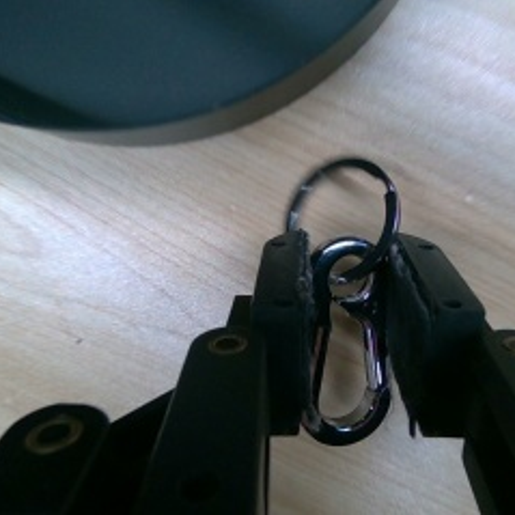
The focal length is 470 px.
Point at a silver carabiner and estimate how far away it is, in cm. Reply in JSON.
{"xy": [345, 429], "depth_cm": 9.6}
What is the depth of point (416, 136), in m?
0.116
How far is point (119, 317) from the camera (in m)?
0.120
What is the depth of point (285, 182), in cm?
11.7
